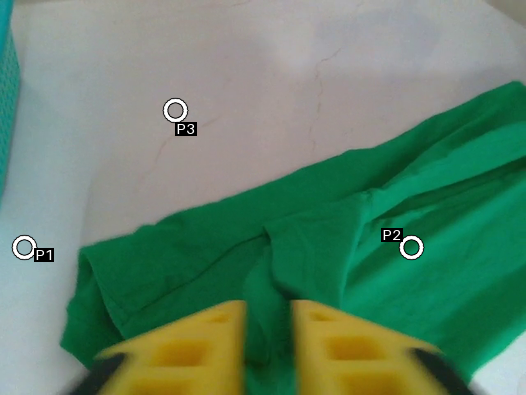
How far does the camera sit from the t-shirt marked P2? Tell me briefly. 288 mm.
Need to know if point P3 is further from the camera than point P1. Yep
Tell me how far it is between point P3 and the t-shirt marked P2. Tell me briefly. Somewhere around 274 mm.
